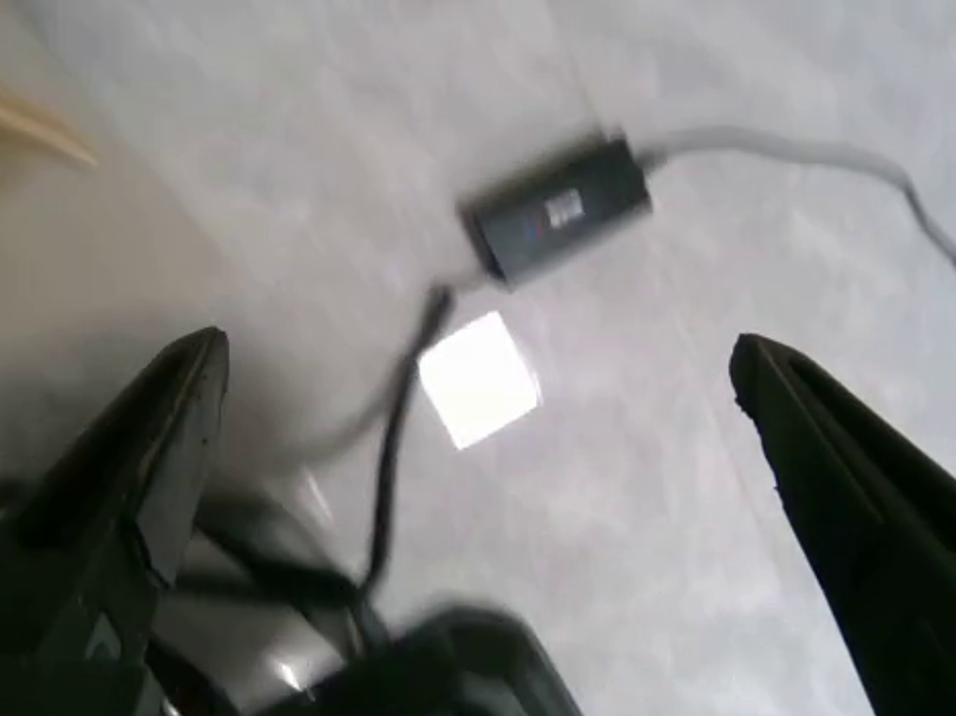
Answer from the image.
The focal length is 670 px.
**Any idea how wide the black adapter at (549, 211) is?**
10.9 cm

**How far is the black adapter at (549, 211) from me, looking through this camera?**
80.8 cm

